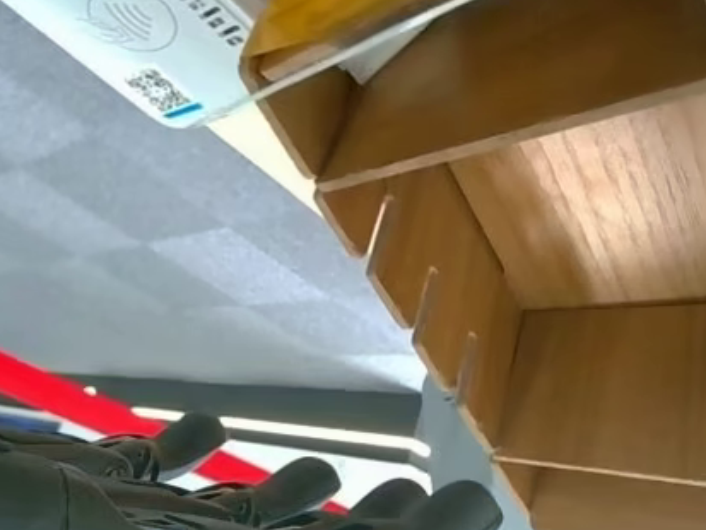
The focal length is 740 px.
Guess how far the spot at pixel (x=636, y=517) is from the lens. Use millimetres. Leave out the unit.
211

Is the spot at pixel (x=701, y=392) more remote from the camera than the spot at pixel (x=518, y=344)?
no

Tell me the distance from the viewpoint to the spot at pixel (x=373, y=69). Use millimetres. Leave out the unit.
191

In this picture, how far from the camera is the spot at pixel (x=315, y=134)? Use millimetres. Leave out the unit.
184

Please report the distance between the lens and the spot at pixel (x=289, y=53). Use millimetres. Leave out the unit.
164

Would the spot at pixel (x=476, y=207) be more than 320 millimeters from the camera in this shot?
no

How far are the spot at pixel (x=636, y=517) and the spot at pixel (x=476, y=207) from each other? Use millimetres. Leave out the unit.
101

